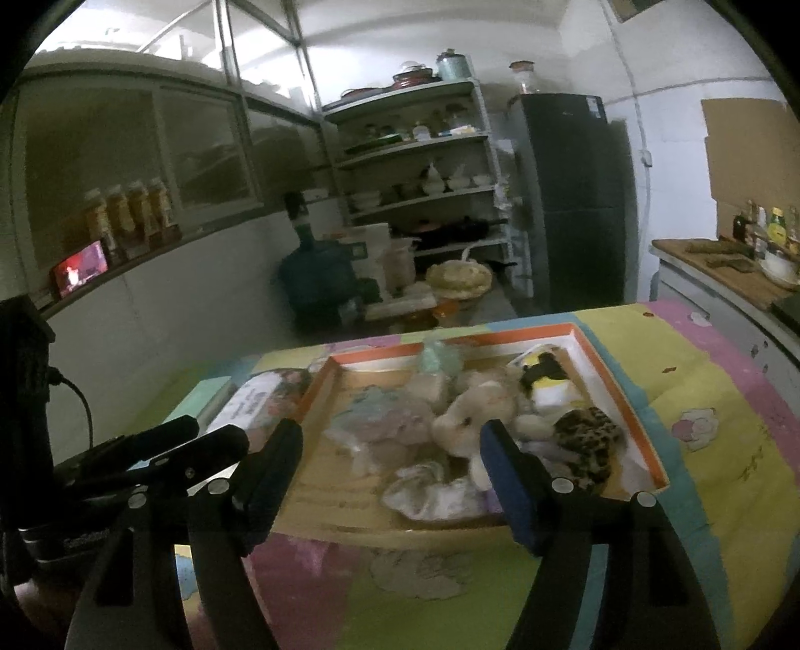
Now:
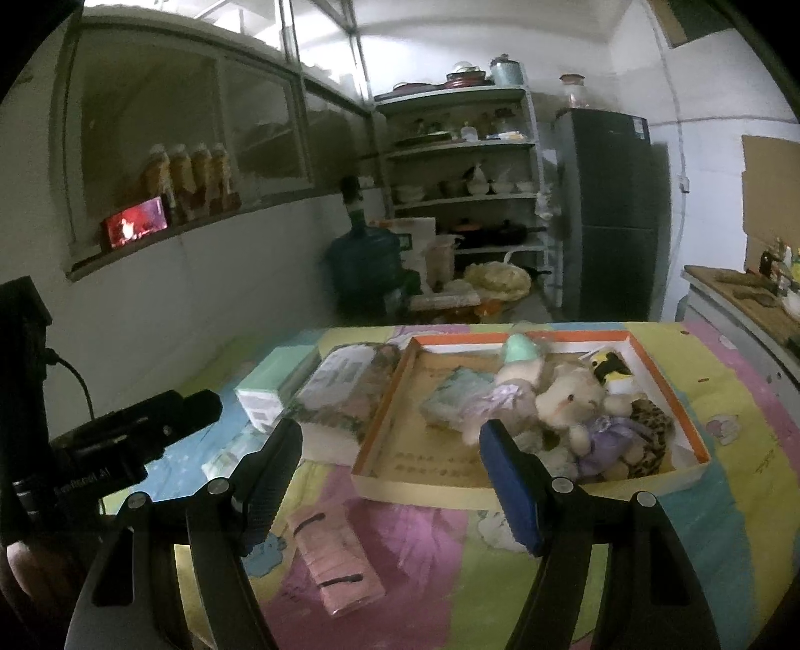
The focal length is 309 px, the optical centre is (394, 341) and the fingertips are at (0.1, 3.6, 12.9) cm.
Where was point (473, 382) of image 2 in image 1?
[377, 404]
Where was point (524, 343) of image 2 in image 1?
[437, 354]
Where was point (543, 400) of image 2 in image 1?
[440, 423]
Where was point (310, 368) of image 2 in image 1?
[223, 400]
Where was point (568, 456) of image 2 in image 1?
[466, 490]
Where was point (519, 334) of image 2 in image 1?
[436, 342]
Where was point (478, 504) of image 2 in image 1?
[374, 540]
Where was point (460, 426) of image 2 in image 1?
[359, 453]
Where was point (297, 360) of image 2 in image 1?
[212, 393]
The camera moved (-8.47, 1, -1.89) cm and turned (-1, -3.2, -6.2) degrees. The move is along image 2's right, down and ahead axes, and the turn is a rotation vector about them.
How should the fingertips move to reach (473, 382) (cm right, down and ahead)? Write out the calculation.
Same point in image 1: (377, 404)
Lens distortion: small
With the camera's turn undone = (377, 404) rotated by (1, 3.2, 6.2) degrees = (388, 397)
Shift in x = 388 - 473 = -85 px
Pixels from centre = 388 - 394 = -6 px
Depth = (focal length × move right - pixels from centre × move ahead) / shift = (309 × (-8.47) - (-6) × (-1.89)) / (-85) = (-2617.23 - 11.34) / (-85) = -2628.57 / (-85) = 30.9 cm
Right of the camera ≈ 8.1 cm
Down from the camera ≈ 4.2 cm
Offset = (right, down, depth) - fingertips = (8.1, 4.2, 30.9) - (0.1, 3.6, 12.9) = (8.0, 0.6, 18.0) cm
Between the fingers? no
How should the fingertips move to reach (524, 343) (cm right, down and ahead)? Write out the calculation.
Same point in image 1: (437, 354)
Lens distortion: too large to triangulate
Depth by eye ≈ 31.8 cm
Right of the camera ≈ 14.3 cm
Down from the camera ≈ 0.2 cm
Offset = (right, down, depth) - fingertips = (14.3, 0.2, 31.8) - (0.1, 3.6, 12.9) = (14.2, -3.4, 18.9) cm
Between the fingers? no
